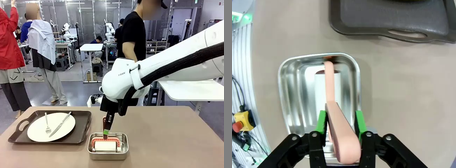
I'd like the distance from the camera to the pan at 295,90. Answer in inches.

Roughly 9 in.

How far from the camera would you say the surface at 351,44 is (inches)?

Roughly 9 in.

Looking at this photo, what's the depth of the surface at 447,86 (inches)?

Roughly 9 in.

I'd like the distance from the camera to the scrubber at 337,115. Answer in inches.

Roughly 5 in.

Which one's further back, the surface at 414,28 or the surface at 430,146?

The surface at 430,146.

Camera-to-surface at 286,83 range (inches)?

Roughly 8 in.

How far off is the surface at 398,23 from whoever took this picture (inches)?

Roughly 8 in.

